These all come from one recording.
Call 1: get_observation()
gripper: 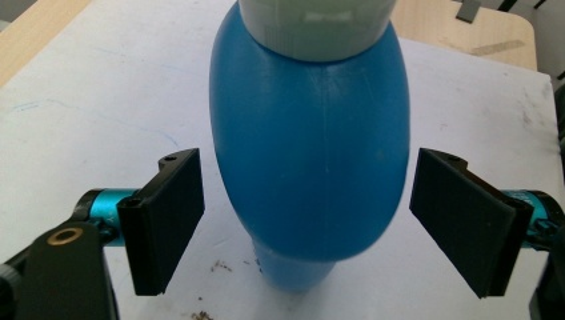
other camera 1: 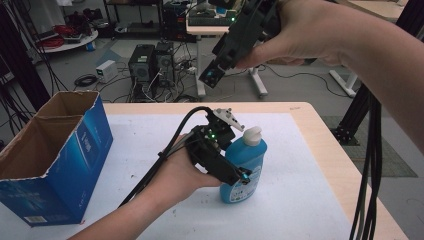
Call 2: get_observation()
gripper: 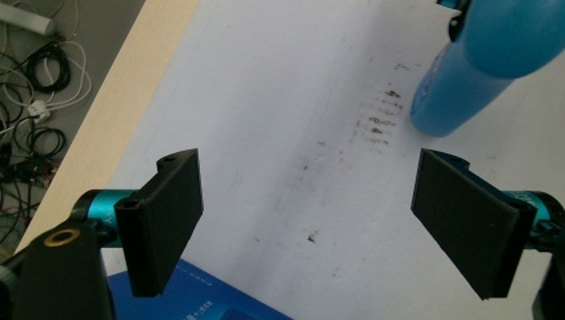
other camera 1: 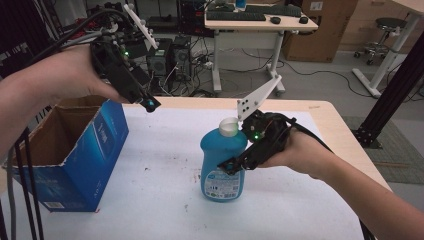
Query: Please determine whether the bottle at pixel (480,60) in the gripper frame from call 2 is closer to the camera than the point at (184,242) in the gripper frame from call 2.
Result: no
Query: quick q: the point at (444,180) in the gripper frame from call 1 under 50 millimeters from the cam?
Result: no
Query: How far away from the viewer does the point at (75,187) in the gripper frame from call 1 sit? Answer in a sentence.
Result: The estimated depth of the point at (75,187) in the gripper frame from call 1 from the camera is 228 millimeters.
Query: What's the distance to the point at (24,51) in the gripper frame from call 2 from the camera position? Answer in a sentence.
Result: The range from the camera to the point at (24,51) in the gripper frame from call 2 is 1191 millimeters.
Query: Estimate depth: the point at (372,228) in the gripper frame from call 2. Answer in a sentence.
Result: Seen from the camera, the point at (372,228) in the gripper frame from call 2 lies at a depth of 299 millimeters.
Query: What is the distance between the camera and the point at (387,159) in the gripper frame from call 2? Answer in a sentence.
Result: The point at (387,159) in the gripper frame from call 2 lies at roughly 307 millimeters from the camera.
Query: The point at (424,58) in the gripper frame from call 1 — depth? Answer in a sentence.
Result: The camera is separated from the point at (424,58) in the gripper frame from call 1 by 299 millimeters.
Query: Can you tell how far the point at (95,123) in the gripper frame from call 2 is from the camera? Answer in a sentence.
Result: The point at (95,123) in the gripper frame from call 2 appears at a camera distance of 384 millimeters.
